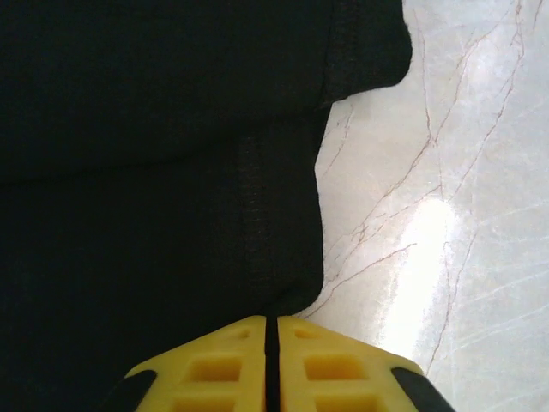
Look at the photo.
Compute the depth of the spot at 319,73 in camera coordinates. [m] 0.087
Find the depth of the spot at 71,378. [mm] 87
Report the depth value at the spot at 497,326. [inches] 3.7
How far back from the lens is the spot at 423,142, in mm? 97
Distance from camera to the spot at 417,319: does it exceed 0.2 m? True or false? false
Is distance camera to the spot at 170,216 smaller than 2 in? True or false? false
